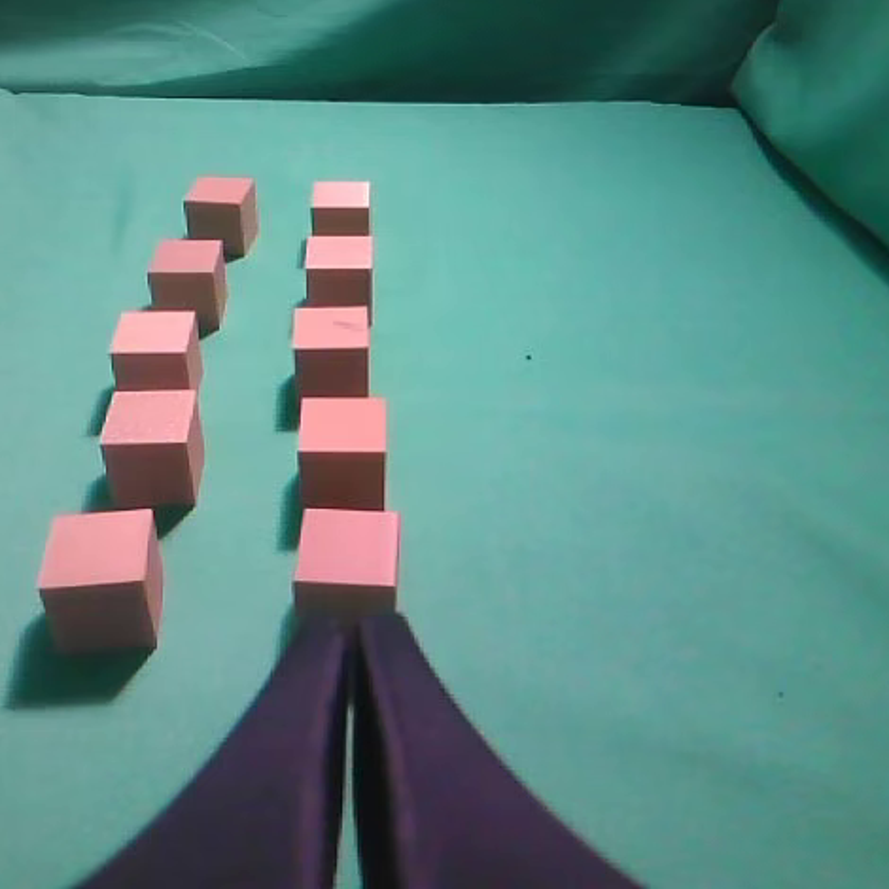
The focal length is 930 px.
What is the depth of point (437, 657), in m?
0.275
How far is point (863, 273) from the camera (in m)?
0.459
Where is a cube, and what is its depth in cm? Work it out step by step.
Position in the image: (103, 566)
Opposite edges: (97, 514), (105, 650)
Apparent size = sqrt((105 - 97)^2 + (650 - 514)^2) = 136 px
Physical size: about 4.0 cm
Depth = focal length * physical size / apparent size = 930 * 4.0 / 136 = 27.4 cm
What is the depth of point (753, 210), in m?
0.516
